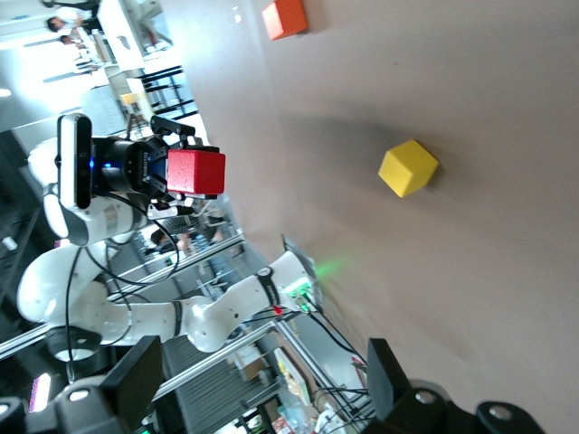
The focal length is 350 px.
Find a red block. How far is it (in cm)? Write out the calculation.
Position in the image: (195, 172)
Edge pixels: (167, 171), (224, 171)
Span in pixels = 224 - 167 = 57 px
True span: about 6.4 cm
Distance from the camera = focal length * true span / span in pixels = 350 * 6.4 / 57 = 39.3 cm
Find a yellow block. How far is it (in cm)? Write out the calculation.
Position in the image: (407, 169)
Edge pixels: (389, 185), (425, 149)
Span in pixels = sqrt((425 - 389)^2 + (185 - 149)^2) = 51 px
True span: about 6.4 cm
Distance from the camera = focal length * true span / span in pixels = 350 * 6.4 / 51 = 43.9 cm
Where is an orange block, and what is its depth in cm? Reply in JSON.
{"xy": [284, 15], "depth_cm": 54.3}
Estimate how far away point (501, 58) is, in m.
0.331
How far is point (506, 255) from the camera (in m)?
0.421
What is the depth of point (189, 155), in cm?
36.7
